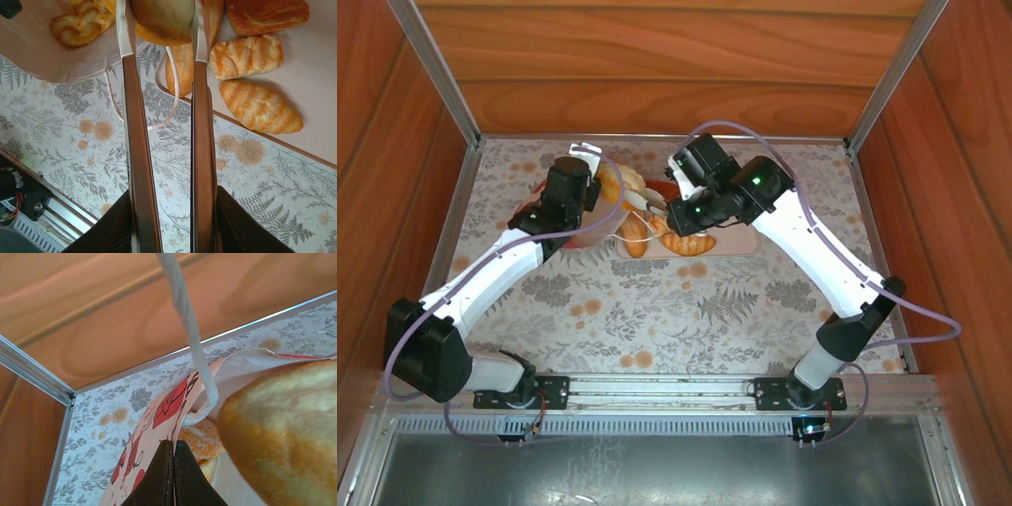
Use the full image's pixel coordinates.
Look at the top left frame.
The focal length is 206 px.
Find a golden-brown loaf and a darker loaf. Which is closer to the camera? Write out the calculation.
Golden-brown loaf: pixel (160, 18), depth ≈ 12.9 cm
Darker loaf: pixel (265, 16), depth ≈ 31.5 cm
Compare the depths: 12.9 < 31.5
Closer: golden-brown loaf
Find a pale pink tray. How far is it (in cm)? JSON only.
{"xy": [315, 73], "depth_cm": 33.0}
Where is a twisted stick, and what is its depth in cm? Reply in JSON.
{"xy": [84, 24], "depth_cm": 29.1}
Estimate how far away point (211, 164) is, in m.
0.084
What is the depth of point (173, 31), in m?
0.136
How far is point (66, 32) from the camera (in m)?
0.286
